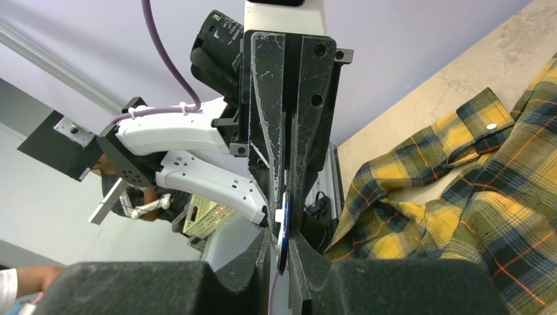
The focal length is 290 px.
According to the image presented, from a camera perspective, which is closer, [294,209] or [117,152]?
[294,209]

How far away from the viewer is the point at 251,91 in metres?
0.20

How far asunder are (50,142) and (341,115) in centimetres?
106.1

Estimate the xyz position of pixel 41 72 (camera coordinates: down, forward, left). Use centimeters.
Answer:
(-26.5, 84.0, 72.2)

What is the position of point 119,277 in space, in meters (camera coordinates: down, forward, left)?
(0.013, 0.032, 0.018)

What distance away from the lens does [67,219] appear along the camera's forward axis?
2339mm

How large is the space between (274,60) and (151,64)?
23.68 inches

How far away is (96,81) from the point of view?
0.72 metres

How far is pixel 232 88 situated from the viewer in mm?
289

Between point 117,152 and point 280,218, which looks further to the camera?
point 117,152

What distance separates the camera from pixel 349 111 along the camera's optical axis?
70.9 cm

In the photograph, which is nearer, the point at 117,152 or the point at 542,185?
the point at 542,185

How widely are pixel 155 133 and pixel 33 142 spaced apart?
956mm

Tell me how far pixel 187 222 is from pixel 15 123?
7.380ft

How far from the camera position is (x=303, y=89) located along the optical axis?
0.598ft

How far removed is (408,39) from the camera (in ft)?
1.93

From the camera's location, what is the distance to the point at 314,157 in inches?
8.42
